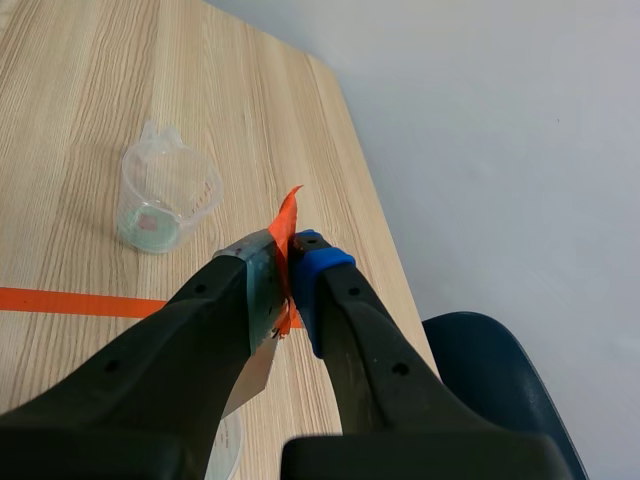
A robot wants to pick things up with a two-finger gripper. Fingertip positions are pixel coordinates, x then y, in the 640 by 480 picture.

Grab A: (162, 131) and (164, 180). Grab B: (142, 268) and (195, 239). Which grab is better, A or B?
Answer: A

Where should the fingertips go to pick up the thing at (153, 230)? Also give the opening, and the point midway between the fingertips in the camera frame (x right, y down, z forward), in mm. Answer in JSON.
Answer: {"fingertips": [[111, 231], [167, 206]], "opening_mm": 61, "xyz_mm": [-169, -18, 357]}

